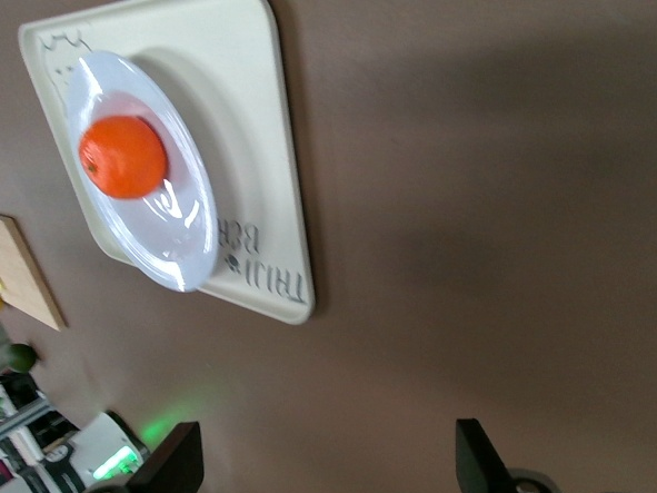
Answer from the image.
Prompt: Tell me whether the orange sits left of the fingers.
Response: Yes.

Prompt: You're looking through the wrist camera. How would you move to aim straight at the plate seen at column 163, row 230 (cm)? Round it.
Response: Left: 20 cm, up: 7 cm.

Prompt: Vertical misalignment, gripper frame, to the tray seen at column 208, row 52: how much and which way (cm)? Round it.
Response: Up: 20 cm.

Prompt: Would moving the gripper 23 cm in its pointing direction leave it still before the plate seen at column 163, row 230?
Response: Yes.

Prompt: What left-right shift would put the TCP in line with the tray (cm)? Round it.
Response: Left: 10 cm.

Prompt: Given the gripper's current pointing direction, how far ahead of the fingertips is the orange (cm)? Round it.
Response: 22 cm.

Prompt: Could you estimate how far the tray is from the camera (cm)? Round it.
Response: 32 cm.

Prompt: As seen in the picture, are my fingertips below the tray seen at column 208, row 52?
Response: Yes.

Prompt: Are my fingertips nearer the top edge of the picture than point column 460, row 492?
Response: Yes.

